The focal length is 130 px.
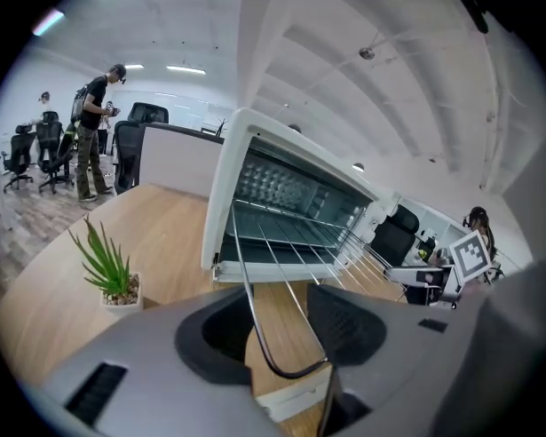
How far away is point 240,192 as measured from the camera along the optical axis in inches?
16.54

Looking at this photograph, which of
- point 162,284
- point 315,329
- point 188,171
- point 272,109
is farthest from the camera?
point 272,109

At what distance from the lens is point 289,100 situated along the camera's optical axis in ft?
11.999

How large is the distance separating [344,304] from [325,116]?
5601mm

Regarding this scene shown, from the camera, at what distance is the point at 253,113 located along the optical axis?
5.03 inches

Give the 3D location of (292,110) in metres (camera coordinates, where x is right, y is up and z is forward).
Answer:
(0.692, 4.020, 4.157)

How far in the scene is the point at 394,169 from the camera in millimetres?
3790

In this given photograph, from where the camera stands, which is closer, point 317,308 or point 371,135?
point 317,308

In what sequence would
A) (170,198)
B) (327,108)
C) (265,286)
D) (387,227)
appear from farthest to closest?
(327,108) > (387,227) > (170,198) > (265,286)

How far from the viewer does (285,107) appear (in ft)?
13.419

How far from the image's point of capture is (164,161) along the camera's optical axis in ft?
1.454

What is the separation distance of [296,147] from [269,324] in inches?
10.61

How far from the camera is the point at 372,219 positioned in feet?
0.979

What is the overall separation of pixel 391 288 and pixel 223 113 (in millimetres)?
5459

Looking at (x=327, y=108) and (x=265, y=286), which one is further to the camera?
(x=327, y=108)

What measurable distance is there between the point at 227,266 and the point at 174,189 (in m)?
0.478

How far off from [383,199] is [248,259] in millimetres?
354

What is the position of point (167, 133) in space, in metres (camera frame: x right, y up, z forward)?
(-0.421, 0.337, 0.402)

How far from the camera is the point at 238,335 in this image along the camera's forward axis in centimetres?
6.6

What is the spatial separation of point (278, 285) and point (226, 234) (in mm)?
153

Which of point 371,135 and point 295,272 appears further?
point 371,135

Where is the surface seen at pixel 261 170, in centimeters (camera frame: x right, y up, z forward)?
(-3.7, 15.1, 41.0)

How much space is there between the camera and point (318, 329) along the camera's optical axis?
7.6 cm
